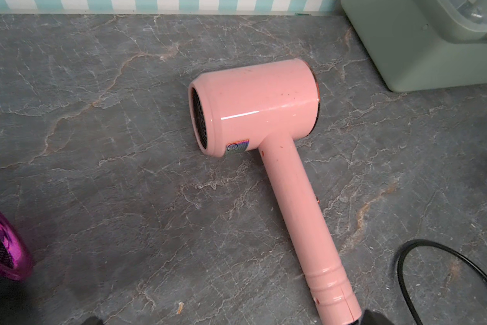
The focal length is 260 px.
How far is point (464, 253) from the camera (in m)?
0.288
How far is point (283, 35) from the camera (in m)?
0.366
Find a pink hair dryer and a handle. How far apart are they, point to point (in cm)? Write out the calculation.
Pink hair dryer: at (255, 106), depth ≈ 22.8 cm
Handle: at (337, 305), depth ≈ 20.9 cm
Difference in the image plane ≈ 16.9 cm
Depth difference = 22.8 - 20.9 = 1.9 cm
Total distance = √(difference in the image plane² + depth difference²) = √(16.9² + 1.9²) = 17.0 cm
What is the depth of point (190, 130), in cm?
27.8
